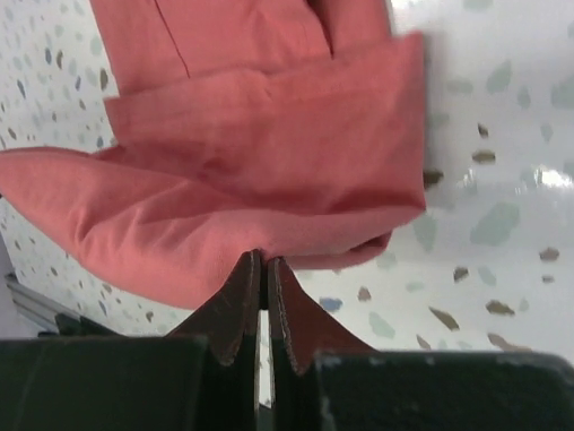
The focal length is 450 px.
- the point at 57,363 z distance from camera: 3.2 centimetres.
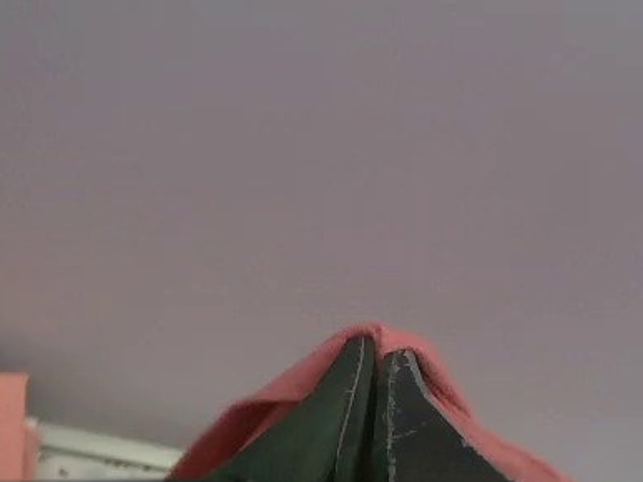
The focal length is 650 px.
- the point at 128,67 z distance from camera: 36.1 centimetres.
